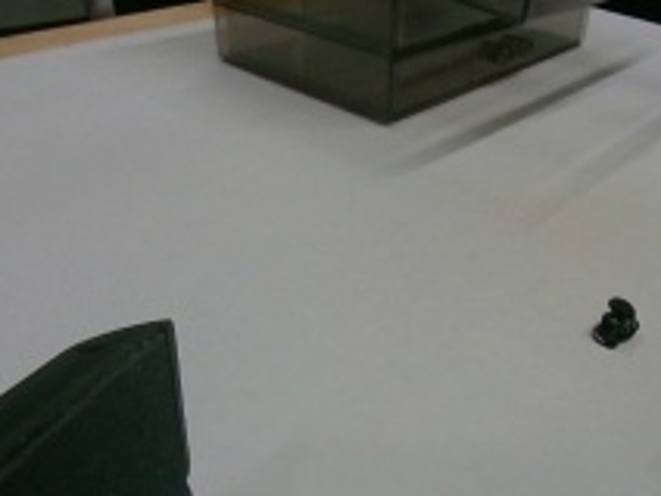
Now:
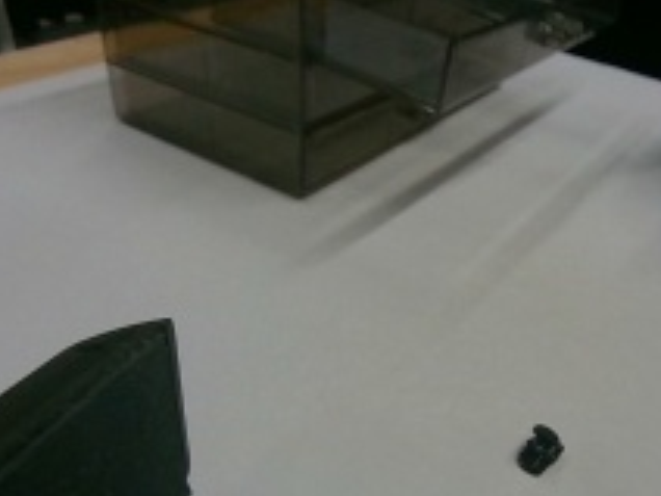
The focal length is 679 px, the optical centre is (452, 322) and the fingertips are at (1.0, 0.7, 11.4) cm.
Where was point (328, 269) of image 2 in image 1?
[407, 181]
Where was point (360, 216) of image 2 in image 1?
[442, 140]
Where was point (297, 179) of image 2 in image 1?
[385, 106]
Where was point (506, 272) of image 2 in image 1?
[583, 191]
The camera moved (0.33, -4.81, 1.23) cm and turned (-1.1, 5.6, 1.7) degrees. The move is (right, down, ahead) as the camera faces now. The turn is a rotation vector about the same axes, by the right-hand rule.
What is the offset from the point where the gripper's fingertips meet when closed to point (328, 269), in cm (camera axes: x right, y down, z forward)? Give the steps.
Match in image 1: (407, 181)
Lens distortion: small
Corrected for the turn = (407, 181) rotated by (1.1, -5.6, -1.7) degrees = (335, 168)
Shift in y = 168 − 269 = -101 px
Pixels from centre = 168 − 322 = -154 px
Depth = (focal length × move down − pixels from centre × move ahead) / shift = (679 × (-4.81) − (-154) × 1.23) / (-101) = (-3265.99 − (-189.42)) / (-101) = -3076.57 / (-101) = 30.5 cm
Right of the camera = (x − centre x) × depth / focal length = (328 − 452) × 30.5 / 679 = -5.6 cm
Down from the camera = (y − centre y) × depth / focal length = (269 − 322) × 30.5 / 679 = -2.4 cm
From the fingertips = (right, down, depth) − fingertips = (-5.6, -2.4, 30.5) − (1.0, 0.7, 11.4) = (-6.6, -3.1, 19.1) cm
Between the fingers? no
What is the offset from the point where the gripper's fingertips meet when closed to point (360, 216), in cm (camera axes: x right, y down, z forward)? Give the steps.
Match in image 1: (442, 140)
Lens distortion: small
Corrected for the turn = (442, 140) rotated by (1.1, -5.6, -1.7) degrees = (369, 126)
Shift in y = 126 − 216 = -90 px
Pixels from centre = 126 − 322 = -196 px
Depth = (focal length × move down − pixels from centre × move ahead) / shift = (679 × (-4.81) − (-196) × 1.23) / (-90) = (-3265.99 − (-241.08)) / (-90) = -3024.91 / (-90) = 33.6 cm
Right of the camera = (x − centre x) × depth / focal length = (360 − 452) × 33.6 / 679 = -4.6 cm
Down from the camera = (y − centre y) × depth / focal length = (216 − 322) × 33.6 / 679 = -5.2 cm
From the fingertips = (right, down, depth) − fingertips = (-4.6, -5.2, 33.6) − (1.0, 0.7, 11.4) = (-5.6, -5.9, 22.2) cm
Between the fingers? no
